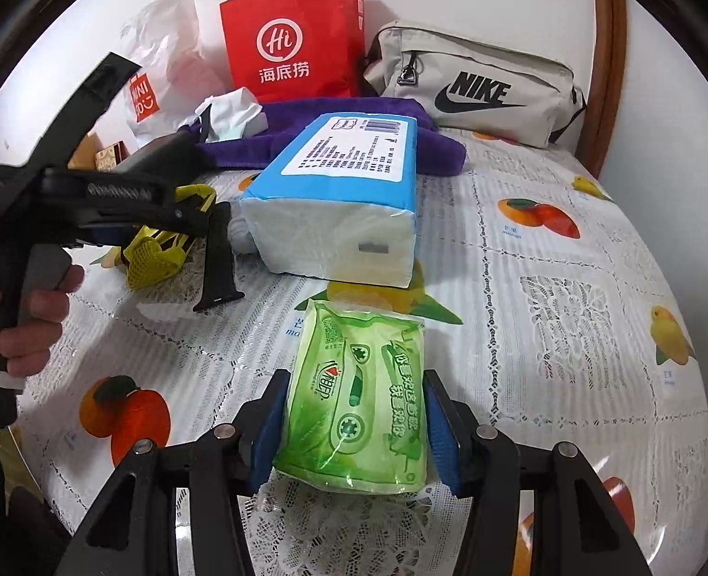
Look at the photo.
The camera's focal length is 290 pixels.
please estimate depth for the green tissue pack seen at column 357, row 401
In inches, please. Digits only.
3.7
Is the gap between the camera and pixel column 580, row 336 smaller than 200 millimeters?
Yes
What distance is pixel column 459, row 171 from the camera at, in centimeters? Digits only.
25.8
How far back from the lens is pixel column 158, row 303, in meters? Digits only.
0.160
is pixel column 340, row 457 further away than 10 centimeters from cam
No
